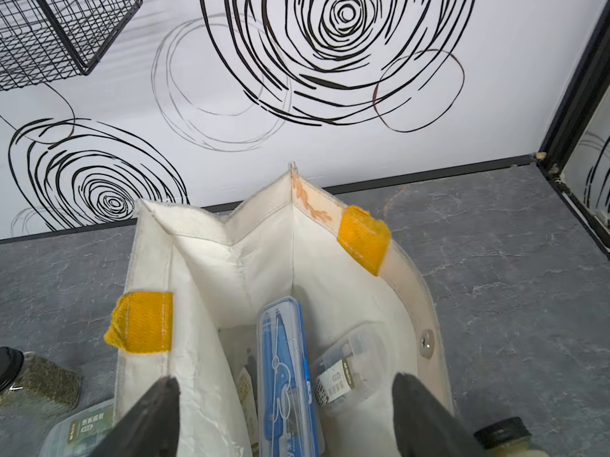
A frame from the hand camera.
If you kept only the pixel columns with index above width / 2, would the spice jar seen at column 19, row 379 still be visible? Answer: No.
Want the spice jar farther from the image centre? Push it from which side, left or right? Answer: Right.
